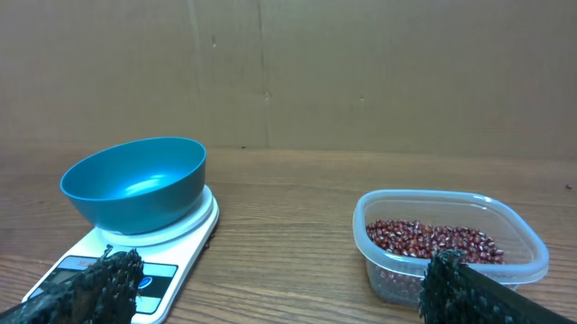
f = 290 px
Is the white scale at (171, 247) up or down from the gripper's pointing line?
Go down.
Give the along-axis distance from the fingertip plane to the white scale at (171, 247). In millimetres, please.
Approximately 197 millimetres.
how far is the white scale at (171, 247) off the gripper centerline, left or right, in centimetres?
Roughly 13.6 centimetres left.
